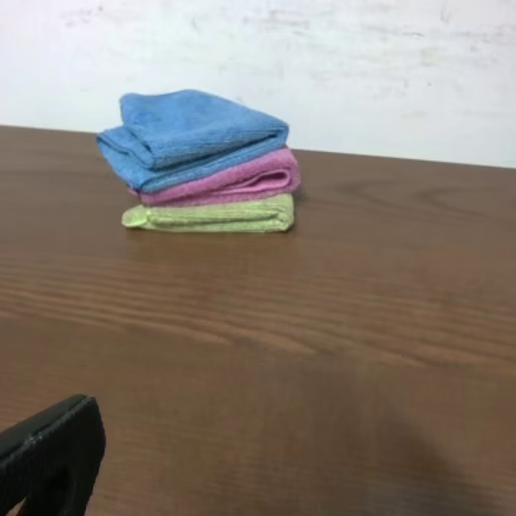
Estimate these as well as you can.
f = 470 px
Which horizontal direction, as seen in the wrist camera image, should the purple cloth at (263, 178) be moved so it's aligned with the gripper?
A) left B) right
B
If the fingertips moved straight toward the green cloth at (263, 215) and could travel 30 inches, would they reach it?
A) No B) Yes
B
